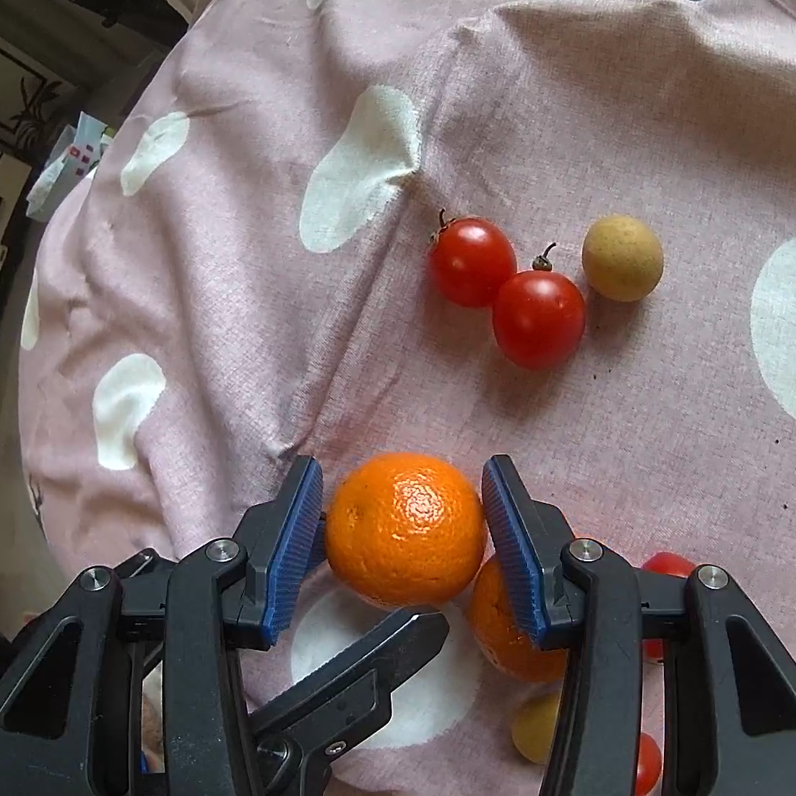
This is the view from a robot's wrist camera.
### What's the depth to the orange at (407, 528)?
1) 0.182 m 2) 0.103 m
2

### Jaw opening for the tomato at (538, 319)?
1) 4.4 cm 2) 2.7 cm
2

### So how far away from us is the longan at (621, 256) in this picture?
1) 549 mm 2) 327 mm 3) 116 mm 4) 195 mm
3

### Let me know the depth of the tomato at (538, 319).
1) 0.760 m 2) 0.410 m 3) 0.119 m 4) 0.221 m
3

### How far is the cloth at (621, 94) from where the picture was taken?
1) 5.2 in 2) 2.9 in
1

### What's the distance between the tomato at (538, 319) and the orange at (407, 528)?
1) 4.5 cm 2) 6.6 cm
2

